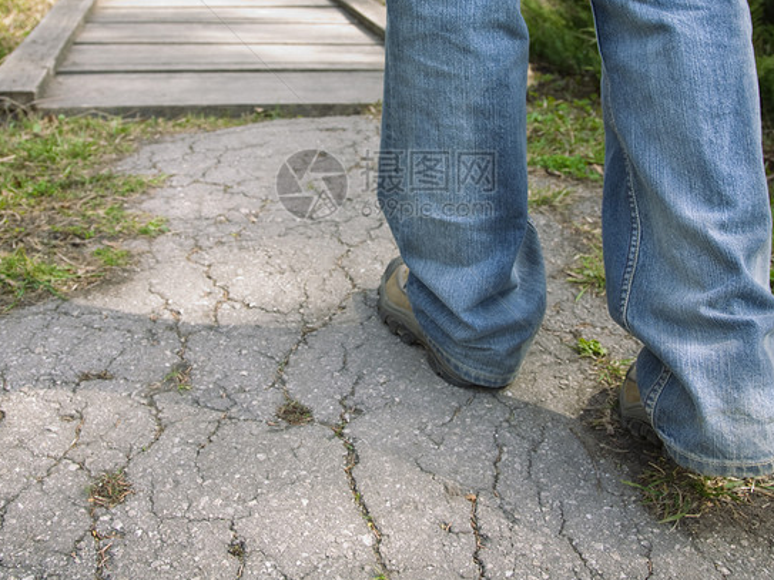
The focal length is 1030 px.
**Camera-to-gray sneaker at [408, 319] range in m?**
roughly 1.75 metres

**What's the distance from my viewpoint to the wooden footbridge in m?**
roughly 3.44 metres

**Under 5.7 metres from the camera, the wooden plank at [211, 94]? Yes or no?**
yes

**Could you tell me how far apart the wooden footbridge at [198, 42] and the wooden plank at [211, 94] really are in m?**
roughly 0.65 metres

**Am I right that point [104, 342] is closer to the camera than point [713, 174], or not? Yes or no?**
no

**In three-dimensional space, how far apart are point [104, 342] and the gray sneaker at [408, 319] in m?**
roughly 0.52 metres

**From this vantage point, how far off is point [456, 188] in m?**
roughly 1.56 metres

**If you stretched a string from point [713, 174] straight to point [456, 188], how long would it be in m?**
roughly 0.37 metres

